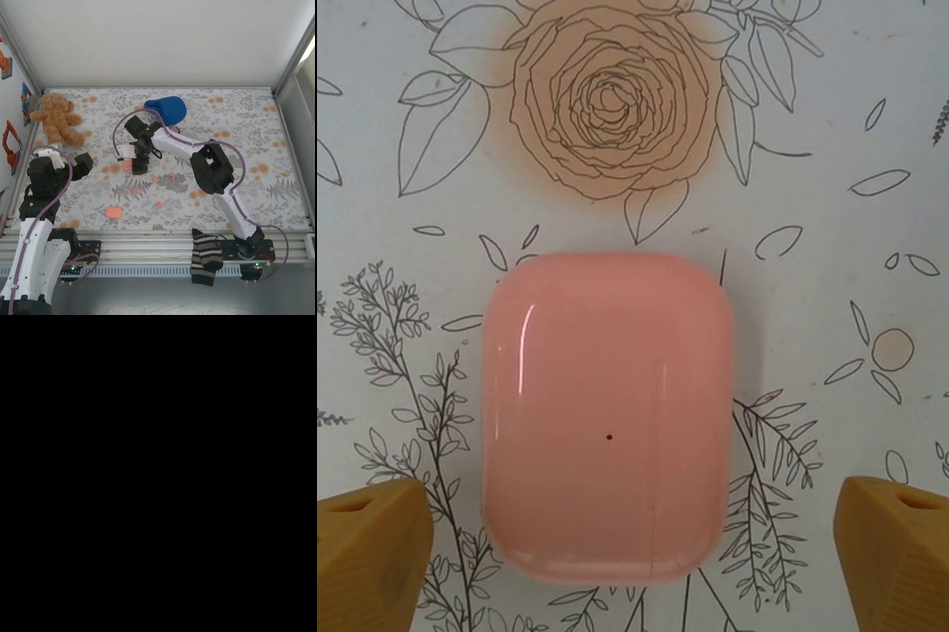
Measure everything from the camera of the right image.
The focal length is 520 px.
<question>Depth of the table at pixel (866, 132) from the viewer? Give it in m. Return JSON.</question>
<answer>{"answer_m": 0.106}</answer>
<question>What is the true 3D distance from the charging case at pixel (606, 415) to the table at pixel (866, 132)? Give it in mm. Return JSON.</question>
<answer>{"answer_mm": 78}</answer>
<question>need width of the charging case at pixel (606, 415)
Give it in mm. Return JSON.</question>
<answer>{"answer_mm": 43}</answer>
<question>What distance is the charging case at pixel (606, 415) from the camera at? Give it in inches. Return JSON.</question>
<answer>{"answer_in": 3.4}</answer>
